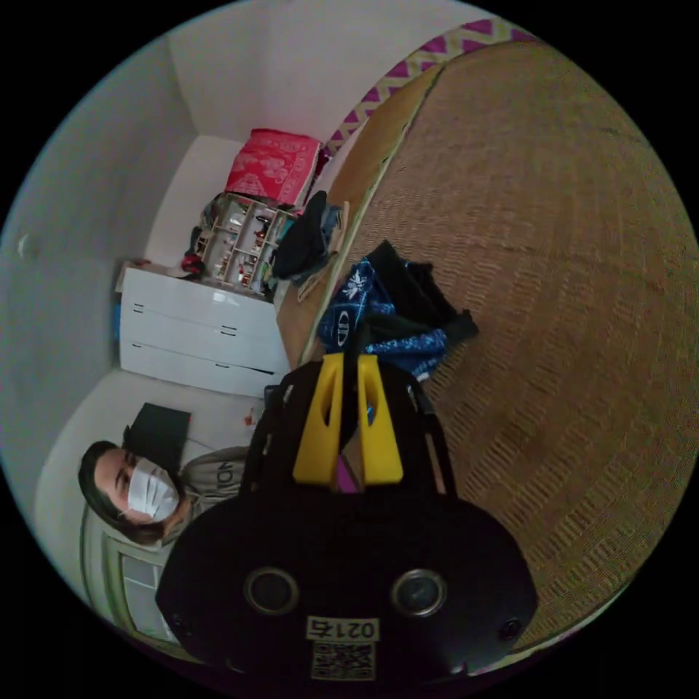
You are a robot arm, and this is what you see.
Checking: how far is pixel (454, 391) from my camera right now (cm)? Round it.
about 25 centimeters

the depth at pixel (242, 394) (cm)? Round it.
about 271 centimeters

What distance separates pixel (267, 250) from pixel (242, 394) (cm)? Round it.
about 211 centimeters

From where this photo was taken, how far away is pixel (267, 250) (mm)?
about 2641 millimeters

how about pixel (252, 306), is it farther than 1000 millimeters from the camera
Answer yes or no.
yes

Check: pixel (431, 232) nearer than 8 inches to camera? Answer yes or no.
no

